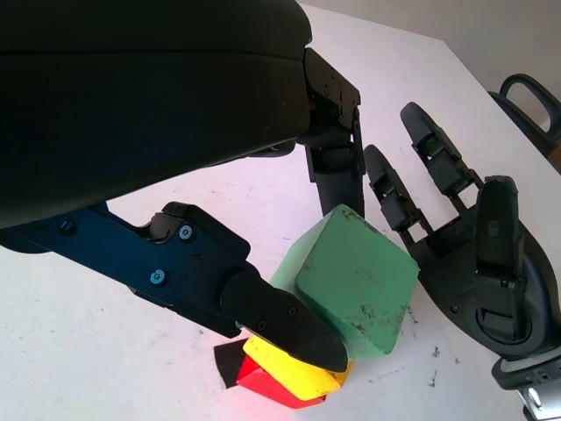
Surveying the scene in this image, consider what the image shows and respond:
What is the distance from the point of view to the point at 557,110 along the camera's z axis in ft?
3.061

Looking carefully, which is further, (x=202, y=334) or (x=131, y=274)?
(x=202, y=334)

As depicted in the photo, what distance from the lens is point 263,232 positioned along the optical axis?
293mm

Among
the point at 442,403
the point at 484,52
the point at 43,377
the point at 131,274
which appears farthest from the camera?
the point at 484,52

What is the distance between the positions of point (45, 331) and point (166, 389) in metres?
0.080

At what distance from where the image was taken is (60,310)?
0.212 meters

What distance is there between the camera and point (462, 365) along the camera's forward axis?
299 mm

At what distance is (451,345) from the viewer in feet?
1.006

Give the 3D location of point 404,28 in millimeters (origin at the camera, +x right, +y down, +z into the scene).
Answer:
(286, -411, 784)

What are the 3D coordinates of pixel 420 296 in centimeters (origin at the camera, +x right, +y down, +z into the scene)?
(13.3, 8.5, 32.4)

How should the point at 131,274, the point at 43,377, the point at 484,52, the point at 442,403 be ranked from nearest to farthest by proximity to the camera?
the point at 131,274 → the point at 43,377 → the point at 442,403 → the point at 484,52

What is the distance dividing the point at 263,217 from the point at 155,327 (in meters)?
0.123

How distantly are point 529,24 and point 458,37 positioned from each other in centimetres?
19.6

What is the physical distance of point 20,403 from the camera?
0.184 m

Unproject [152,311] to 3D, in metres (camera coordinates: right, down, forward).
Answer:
(-0.086, 0.070, 0.231)

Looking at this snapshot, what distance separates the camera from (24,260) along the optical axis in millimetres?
219

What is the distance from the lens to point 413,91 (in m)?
0.613

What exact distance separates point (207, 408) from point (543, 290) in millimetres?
205

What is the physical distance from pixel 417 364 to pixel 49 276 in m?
0.284

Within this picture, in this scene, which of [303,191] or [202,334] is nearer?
[202,334]

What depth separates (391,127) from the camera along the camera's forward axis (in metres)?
0.510

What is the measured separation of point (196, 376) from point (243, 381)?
3.0 cm
